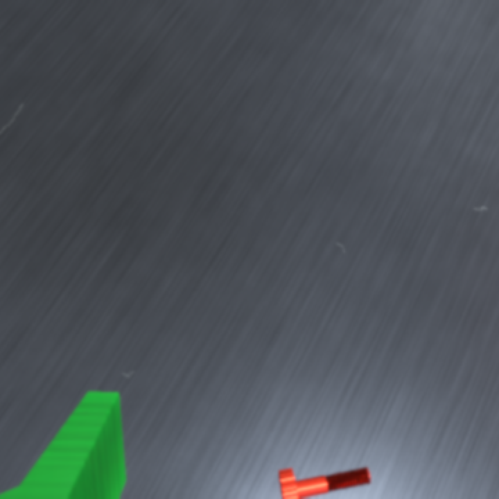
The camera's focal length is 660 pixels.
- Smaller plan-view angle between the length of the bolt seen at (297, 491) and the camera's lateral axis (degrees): 9 deg
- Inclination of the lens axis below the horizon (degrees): 67 deg
